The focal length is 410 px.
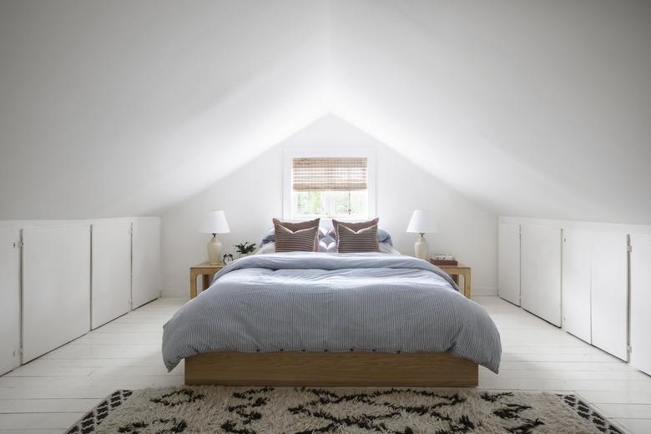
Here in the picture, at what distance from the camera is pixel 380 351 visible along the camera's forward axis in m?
2.24

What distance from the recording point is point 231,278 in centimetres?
267

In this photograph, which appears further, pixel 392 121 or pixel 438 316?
pixel 392 121

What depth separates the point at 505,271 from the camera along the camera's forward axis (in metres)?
4.70

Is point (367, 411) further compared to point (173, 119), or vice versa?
point (173, 119)

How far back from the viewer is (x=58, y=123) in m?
1.90

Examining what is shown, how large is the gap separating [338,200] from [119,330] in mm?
2754

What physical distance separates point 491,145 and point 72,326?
3453mm

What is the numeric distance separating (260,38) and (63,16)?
1.14m

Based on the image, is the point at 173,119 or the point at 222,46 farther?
the point at 173,119

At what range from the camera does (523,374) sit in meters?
2.53

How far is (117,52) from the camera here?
5.57 feet

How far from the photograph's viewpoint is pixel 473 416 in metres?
1.96

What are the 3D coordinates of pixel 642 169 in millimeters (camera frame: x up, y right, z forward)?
(232, 1530, 1980)

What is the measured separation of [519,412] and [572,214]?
1863mm

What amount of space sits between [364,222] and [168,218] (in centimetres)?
237

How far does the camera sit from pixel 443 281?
108 inches

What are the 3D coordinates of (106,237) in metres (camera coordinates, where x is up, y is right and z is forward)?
(-0.19, -1.98, 3.71)

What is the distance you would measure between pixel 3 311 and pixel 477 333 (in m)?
2.82

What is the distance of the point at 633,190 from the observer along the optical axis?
2252 millimetres

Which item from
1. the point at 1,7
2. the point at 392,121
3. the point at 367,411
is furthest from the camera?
the point at 392,121

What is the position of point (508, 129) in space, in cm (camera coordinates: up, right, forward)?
(54, 113, 254)

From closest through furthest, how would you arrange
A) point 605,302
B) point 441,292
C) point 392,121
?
1. point 441,292
2. point 605,302
3. point 392,121
